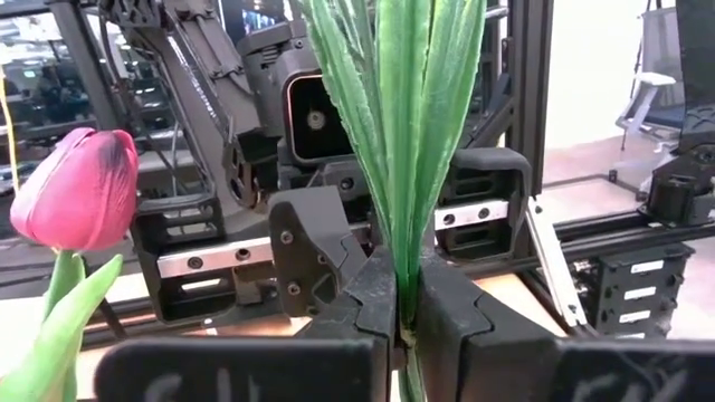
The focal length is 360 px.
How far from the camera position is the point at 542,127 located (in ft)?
1.365

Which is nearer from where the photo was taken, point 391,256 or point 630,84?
point 391,256

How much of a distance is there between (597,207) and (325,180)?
2661mm

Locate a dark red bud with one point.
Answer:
[85, 191]

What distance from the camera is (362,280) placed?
3.23 inches

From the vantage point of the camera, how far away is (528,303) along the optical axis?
17.36 inches

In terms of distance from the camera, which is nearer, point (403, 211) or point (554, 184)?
point (403, 211)

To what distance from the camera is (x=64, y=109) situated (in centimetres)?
267.8

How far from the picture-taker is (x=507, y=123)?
16.11 inches

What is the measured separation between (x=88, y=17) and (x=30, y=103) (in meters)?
2.684

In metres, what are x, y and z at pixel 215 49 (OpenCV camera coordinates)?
(-0.133, -0.142, 0.328)

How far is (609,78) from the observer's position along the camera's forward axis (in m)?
2.581

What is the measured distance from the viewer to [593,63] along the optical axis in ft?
8.349

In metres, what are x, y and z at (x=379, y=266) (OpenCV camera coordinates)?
(0.005, 0.016, 0.091)

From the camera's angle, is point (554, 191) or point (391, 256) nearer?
point (391, 256)

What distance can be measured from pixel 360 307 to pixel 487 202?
146 millimetres

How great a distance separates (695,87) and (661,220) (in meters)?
0.181

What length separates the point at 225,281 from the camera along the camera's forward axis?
18.4 cm
